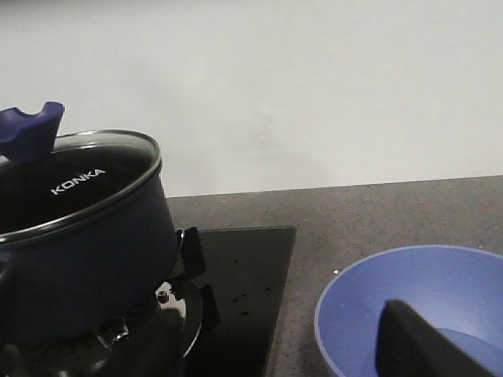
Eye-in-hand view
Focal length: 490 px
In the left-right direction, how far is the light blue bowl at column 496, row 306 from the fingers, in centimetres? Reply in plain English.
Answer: The side-to-side move that centers the gripper on the light blue bowl at column 496, row 306 is 14.7 cm to the right.
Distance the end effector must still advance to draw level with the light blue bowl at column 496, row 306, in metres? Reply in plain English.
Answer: Only counting the approach direction, the light blue bowl at column 496, row 306 is forward of the fingertip plane by 0.193 m.
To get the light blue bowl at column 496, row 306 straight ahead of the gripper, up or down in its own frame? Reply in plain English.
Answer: For pointing at the light blue bowl at column 496, row 306, the required vertical shift in the gripper's frame is down.
